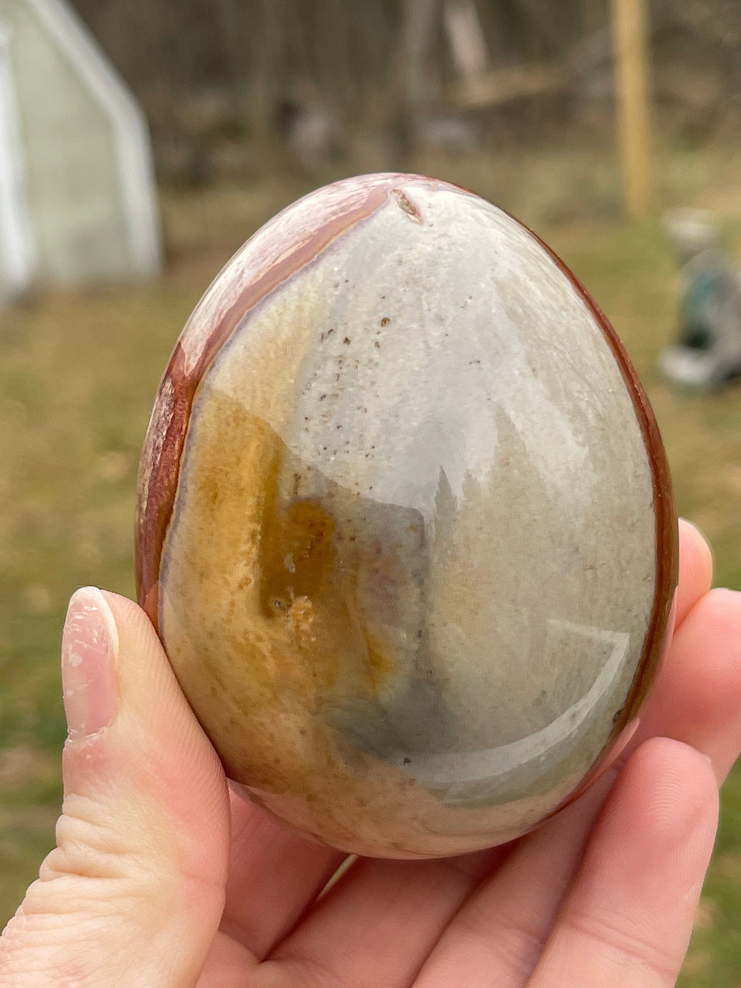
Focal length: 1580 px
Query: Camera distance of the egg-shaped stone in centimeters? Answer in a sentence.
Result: The egg-shaped stone appears at a camera distance of 16.6 cm.
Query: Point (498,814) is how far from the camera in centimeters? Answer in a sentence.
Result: From the lens, point (498,814) is about 17.6 cm away.
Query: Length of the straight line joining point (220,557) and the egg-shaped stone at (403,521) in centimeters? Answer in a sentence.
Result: Measured point to point, point (220,557) and the egg-shaped stone at (403,521) are 2.1 cm apart.
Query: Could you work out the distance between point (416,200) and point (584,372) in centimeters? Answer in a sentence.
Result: Measured point to point, point (416,200) and point (584,372) are 2.7 cm apart.
